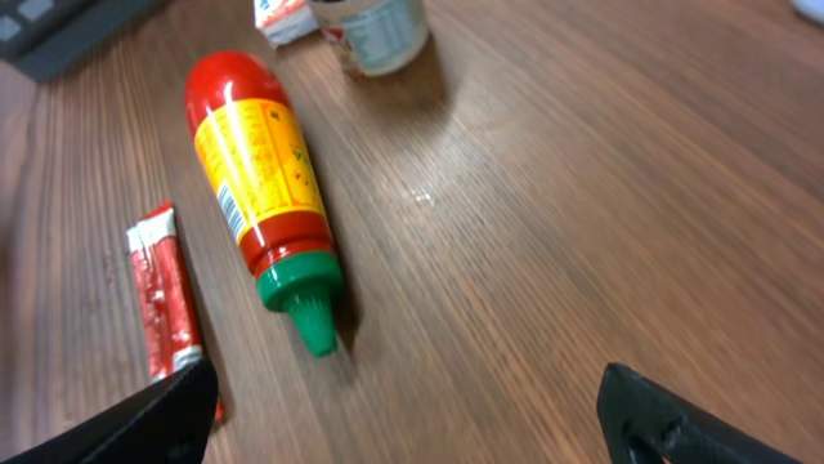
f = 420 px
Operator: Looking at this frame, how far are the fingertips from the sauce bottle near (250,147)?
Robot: around 6.2 inches
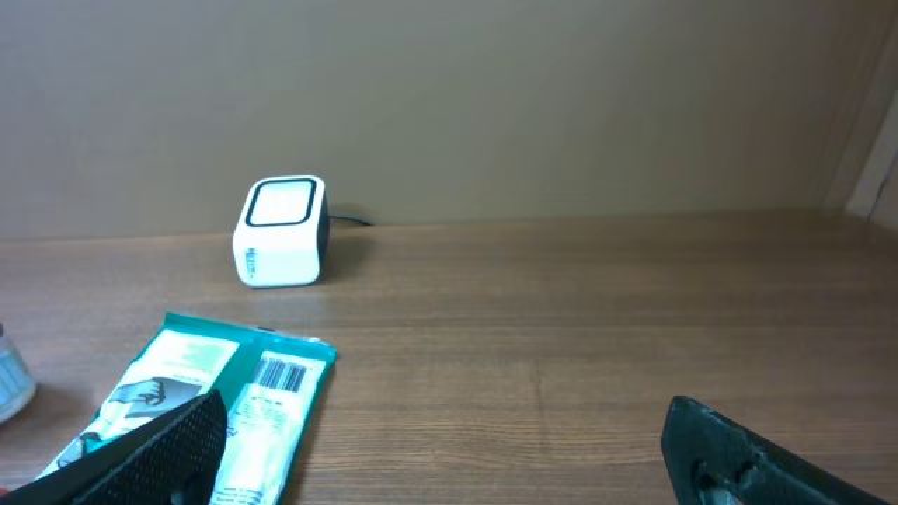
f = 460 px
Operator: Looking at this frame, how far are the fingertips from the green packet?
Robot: around 11.2 inches
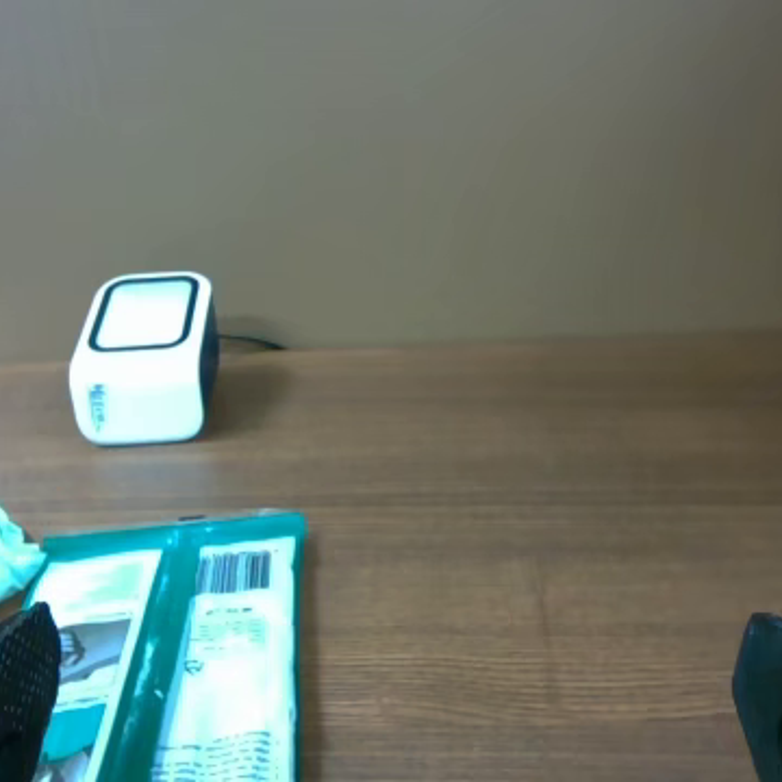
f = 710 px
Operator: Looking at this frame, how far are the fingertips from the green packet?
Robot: around 10.5 inches
